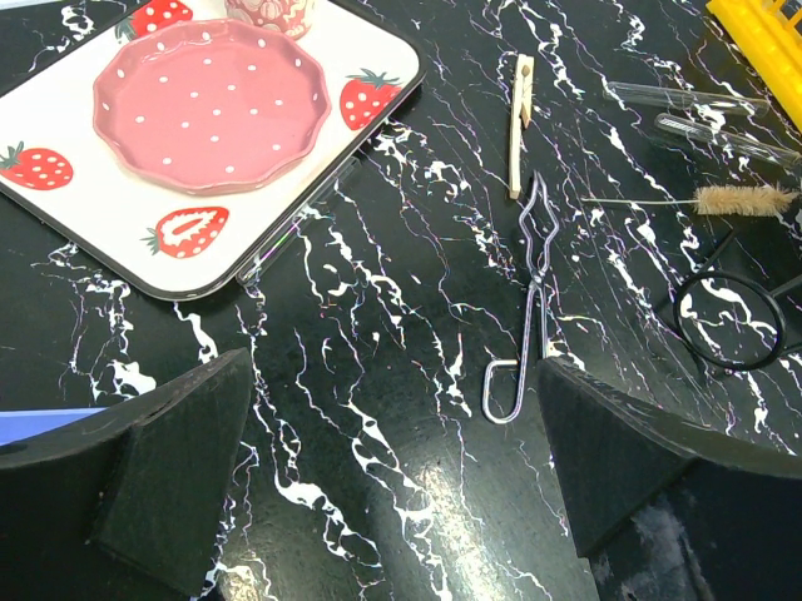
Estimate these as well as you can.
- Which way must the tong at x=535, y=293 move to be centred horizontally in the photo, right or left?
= left
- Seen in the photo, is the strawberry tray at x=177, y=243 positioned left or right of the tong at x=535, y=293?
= left
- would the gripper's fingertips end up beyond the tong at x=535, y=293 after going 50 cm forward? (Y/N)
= Y.
